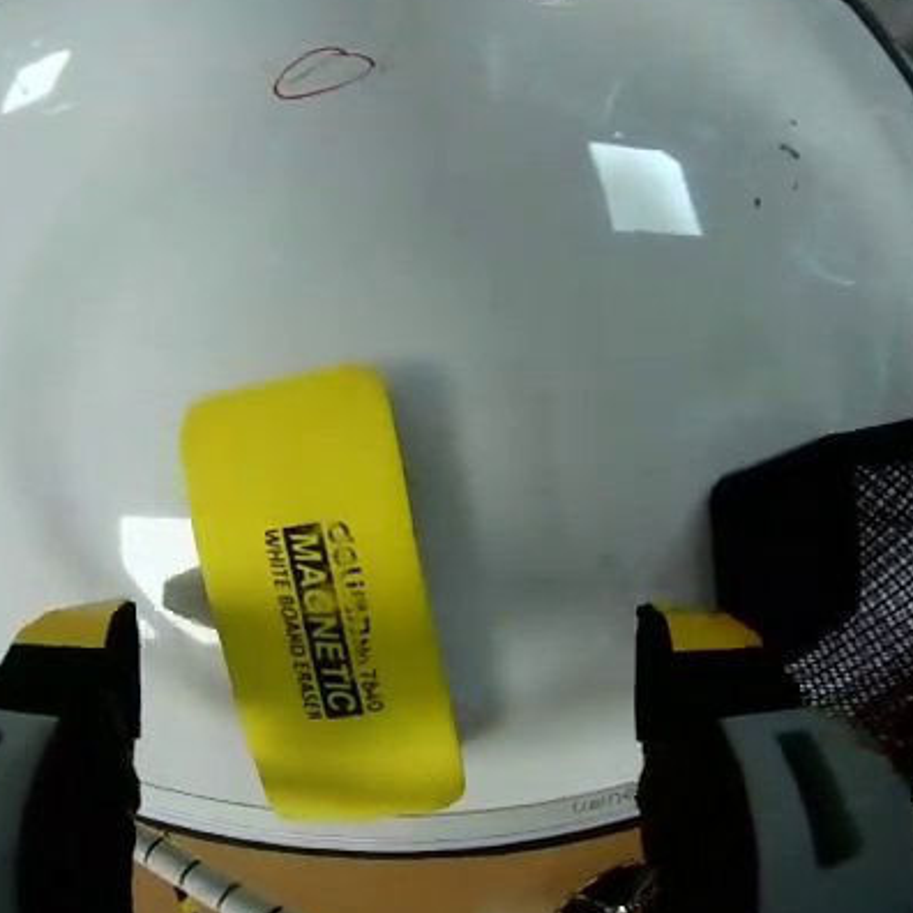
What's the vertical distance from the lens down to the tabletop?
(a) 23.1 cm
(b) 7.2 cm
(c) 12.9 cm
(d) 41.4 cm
c
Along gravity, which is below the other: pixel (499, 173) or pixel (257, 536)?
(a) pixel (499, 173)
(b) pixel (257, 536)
a
